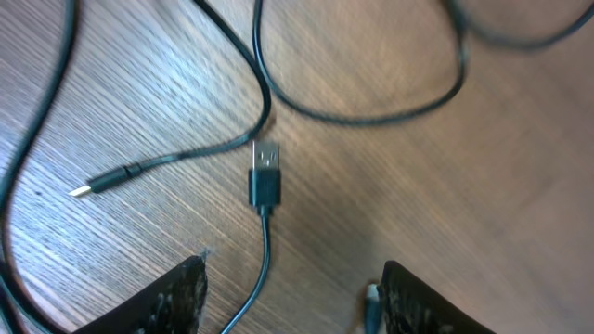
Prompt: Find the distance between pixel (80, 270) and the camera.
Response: Roughly 138 millimetres from the viewpoint.

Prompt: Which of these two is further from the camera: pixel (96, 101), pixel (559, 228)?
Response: Pixel (559, 228) is deeper.

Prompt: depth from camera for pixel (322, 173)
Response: Roughly 151 millimetres from the viewpoint.

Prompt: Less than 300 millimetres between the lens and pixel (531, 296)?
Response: Yes.

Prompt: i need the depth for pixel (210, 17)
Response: Depth: 137 millimetres.

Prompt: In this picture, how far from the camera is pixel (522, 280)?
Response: That's 173 millimetres.

